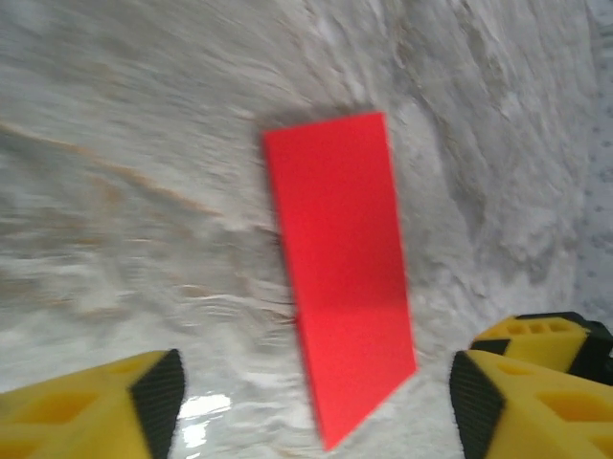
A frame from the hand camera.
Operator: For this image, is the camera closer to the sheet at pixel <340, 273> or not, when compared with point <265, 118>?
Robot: No.
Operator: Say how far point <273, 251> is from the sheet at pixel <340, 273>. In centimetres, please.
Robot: Approximately 4.9 centimetres.
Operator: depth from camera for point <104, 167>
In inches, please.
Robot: Approximately 5.4 inches.
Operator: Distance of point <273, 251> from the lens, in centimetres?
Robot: Approximately 19.5 centimetres.
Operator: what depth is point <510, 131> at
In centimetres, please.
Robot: Approximately 39.2 centimetres.
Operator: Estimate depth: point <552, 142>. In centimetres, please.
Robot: Approximately 49.0 centimetres.
